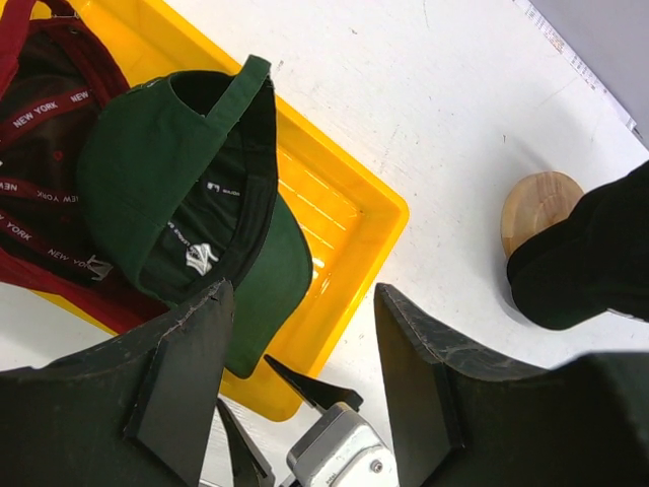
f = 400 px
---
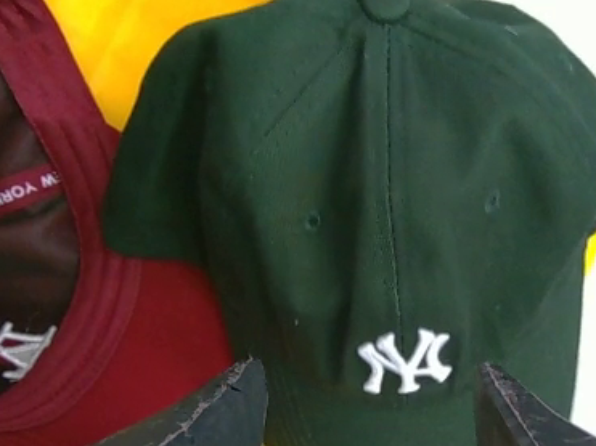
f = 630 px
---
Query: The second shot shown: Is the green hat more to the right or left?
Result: Right.
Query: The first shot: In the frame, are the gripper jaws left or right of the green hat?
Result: Right.
